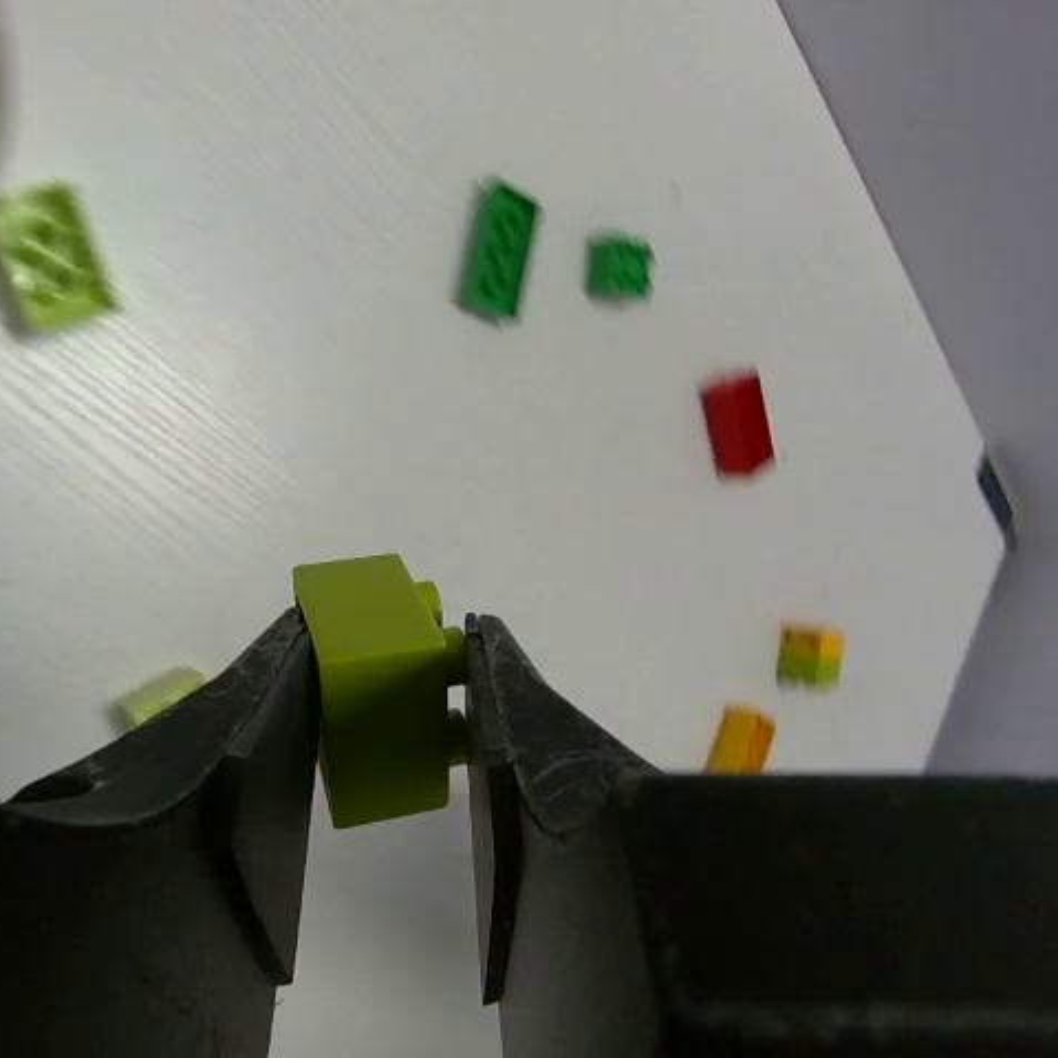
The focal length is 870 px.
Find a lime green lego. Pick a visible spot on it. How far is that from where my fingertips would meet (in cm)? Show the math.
Where the fingertips would meet: at (395, 634), depth ≈ 14.9 cm
Lime green lego: at (386, 660), depth ≈ 12.7 cm
Forward = object depth - fingertip depth = 12.7 - 14.9 = -2.2 cm
Right of the fingertips ≈ 0.0 cm
Down from the fingertips ≈ 0.1 cm
Total distance = √(forward² + right² + down²) = √((-2.2)² + 0.0² + 0.1²) = 2.2 cm
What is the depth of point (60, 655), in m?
0.338
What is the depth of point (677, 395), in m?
0.540
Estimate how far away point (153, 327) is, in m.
0.347
